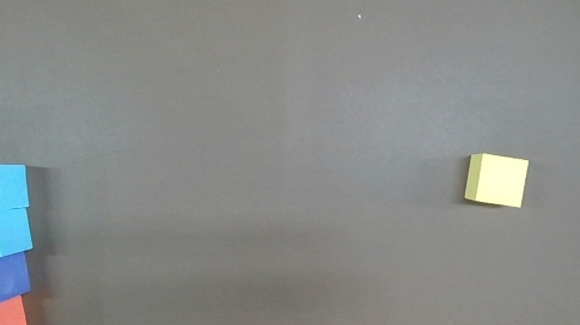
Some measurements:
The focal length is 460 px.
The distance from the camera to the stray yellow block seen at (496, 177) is 59.0 centimetres.
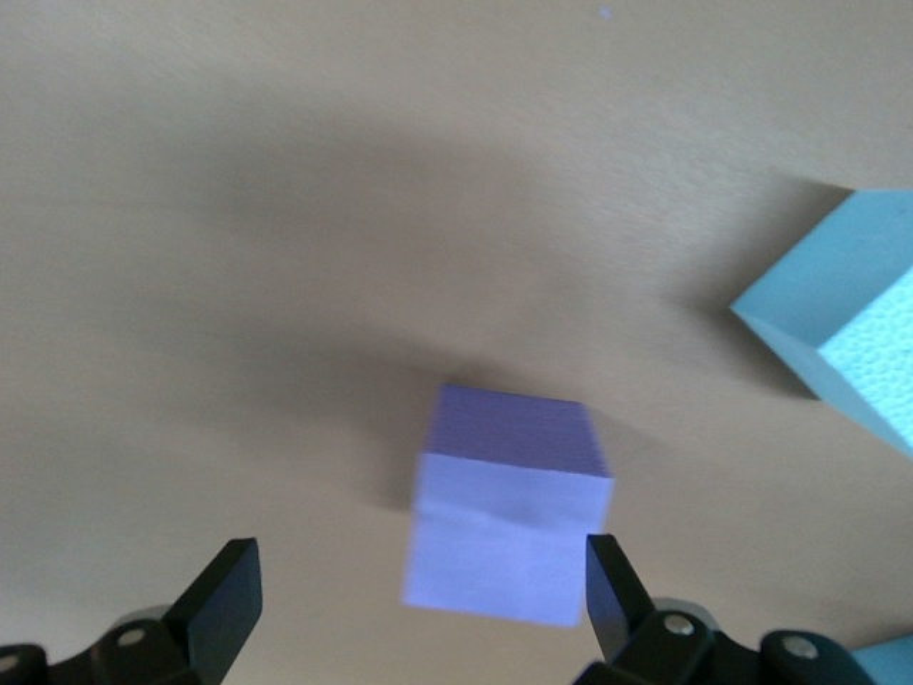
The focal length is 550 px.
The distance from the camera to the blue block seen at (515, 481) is 17.8 centimetres.
